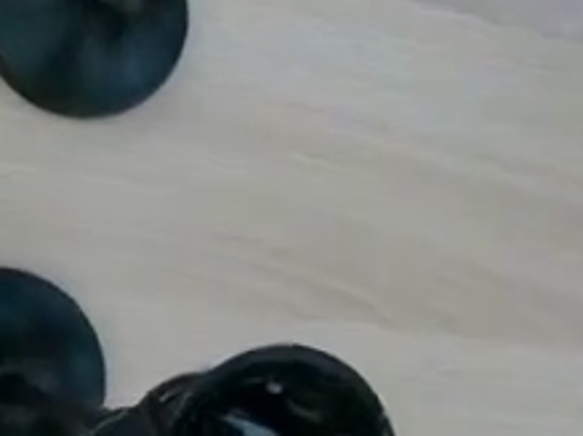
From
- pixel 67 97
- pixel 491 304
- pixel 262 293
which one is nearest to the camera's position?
pixel 67 97

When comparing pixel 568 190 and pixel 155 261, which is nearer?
pixel 155 261

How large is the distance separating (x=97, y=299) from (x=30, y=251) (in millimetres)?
25

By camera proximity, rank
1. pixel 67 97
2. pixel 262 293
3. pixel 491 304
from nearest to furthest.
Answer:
pixel 67 97 → pixel 262 293 → pixel 491 304

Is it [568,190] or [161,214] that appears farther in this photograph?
[568,190]

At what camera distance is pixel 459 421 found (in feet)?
1.04

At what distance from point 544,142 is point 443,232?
0.06m

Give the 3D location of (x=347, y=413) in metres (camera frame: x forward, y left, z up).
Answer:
(0.099, -0.006, -0.022)

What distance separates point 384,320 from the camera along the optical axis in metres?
0.31

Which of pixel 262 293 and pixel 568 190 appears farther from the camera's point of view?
pixel 568 190

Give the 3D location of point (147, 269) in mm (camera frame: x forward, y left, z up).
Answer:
(269, 45, -16)

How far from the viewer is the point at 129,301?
264 mm

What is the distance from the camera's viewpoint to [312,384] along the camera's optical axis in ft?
0.33

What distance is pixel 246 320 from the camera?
283 mm

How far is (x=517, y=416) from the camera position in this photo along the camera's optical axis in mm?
330

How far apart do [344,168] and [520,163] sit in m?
0.07

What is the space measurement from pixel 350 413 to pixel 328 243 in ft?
0.67

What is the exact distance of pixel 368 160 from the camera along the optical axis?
314 mm

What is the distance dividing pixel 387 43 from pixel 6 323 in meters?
0.17

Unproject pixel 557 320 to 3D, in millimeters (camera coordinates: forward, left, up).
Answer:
(344, -94, -39)

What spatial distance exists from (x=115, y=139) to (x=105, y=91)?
0.02m

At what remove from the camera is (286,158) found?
0.30m

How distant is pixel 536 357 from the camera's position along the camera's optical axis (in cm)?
33.7
